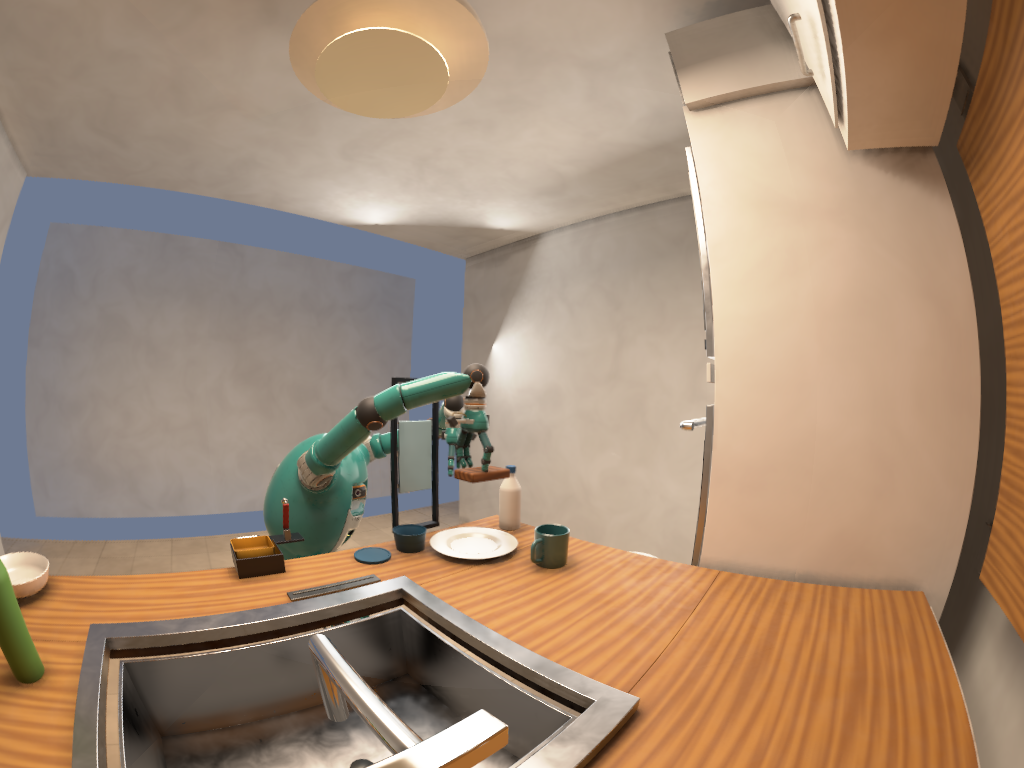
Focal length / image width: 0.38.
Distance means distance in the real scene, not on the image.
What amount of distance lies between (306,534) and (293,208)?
2.622 m

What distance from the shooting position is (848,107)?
0.445m

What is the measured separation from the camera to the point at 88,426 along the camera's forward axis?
207.4cm

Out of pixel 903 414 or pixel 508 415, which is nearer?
pixel 903 414

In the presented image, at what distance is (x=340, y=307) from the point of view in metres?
4.201

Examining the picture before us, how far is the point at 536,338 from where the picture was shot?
3.290 metres

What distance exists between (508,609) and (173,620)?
0.654m

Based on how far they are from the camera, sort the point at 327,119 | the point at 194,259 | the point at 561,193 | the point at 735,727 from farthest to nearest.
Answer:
the point at 194,259 > the point at 561,193 > the point at 327,119 > the point at 735,727

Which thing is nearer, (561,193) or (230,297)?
(561,193)

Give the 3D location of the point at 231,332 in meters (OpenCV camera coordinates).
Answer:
(-2.890, -0.531, 3.262)

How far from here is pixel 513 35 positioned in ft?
3.706

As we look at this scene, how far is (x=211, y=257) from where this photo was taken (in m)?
3.032

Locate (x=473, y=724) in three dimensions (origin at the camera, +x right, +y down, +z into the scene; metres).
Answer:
(-0.023, 0.202, 0.167)

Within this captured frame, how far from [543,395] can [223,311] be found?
131.20 inches

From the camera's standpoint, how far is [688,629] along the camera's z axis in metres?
0.578

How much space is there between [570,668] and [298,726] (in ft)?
1.683

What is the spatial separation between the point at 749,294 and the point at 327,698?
42.94 inches

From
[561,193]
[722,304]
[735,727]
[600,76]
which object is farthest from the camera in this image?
[561,193]

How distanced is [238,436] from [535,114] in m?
3.898

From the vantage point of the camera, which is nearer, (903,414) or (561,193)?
(903,414)

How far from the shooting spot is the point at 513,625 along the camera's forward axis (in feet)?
2.089

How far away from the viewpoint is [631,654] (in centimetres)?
52.5

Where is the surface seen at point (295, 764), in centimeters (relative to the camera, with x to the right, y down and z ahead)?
(-35.2, 61.9, 34.0)
